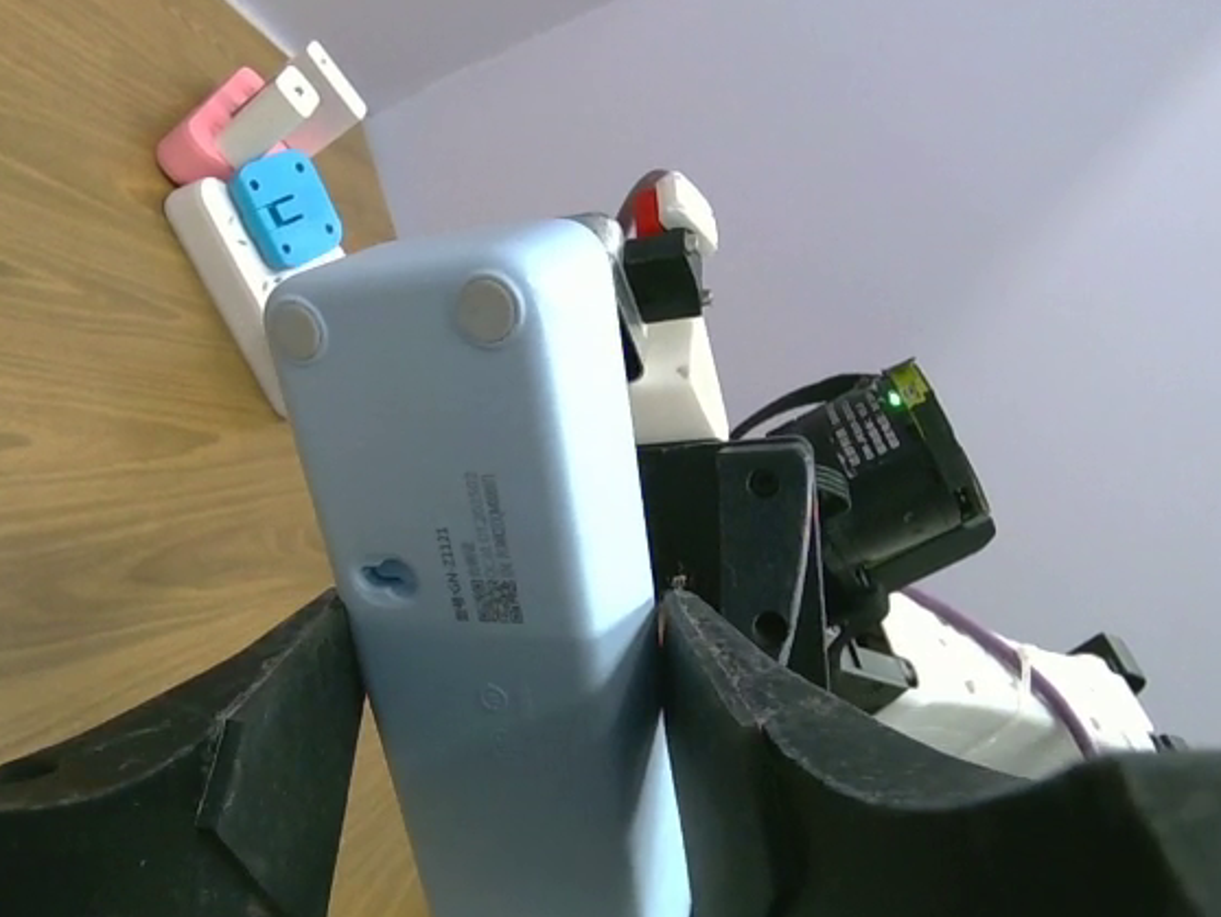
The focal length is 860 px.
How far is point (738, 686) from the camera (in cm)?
9.9
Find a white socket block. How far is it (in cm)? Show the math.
Location: (289, 99)
Edges: (226, 157), (310, 80)
Size in the image = sqrt((310 - 226)^2 + (157 - 80)^2) = 114 px
True size: about 6.9 cm
Depth = focal length * true size / size in the image = 860 * 6.9 / 114 = 52.1 cm
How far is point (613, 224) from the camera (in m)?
0.210
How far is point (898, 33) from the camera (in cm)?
81.1
